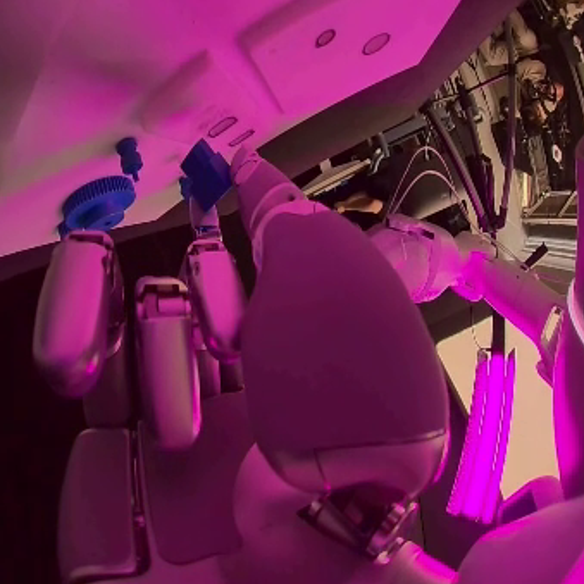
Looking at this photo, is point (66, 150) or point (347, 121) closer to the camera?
point (66, 150)

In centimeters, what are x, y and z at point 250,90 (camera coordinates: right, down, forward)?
(-2.4, -10.5, 12.6)

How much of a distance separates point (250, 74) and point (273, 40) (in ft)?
0.112

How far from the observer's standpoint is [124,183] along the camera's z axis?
13.5 cm

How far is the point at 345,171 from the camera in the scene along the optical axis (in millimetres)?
1383

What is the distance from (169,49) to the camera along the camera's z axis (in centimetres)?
6.5

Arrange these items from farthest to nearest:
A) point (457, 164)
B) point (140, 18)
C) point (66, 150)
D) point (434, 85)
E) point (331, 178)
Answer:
point (331, 178)
point (457, 164)
point (434, 85)
point (66, 150)
point (140, 18)

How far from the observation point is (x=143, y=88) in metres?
0.076

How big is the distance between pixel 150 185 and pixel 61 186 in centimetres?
9.2

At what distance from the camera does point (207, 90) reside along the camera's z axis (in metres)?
0.095

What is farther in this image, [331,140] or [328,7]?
[331,140]

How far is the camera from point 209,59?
0.263ft

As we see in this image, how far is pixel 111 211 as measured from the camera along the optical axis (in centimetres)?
13.3

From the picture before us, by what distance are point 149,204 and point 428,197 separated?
4.662ft

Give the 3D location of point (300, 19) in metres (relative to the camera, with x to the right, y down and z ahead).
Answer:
(0.008, -0.100, 0.077)

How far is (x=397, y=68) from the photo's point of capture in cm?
17.9
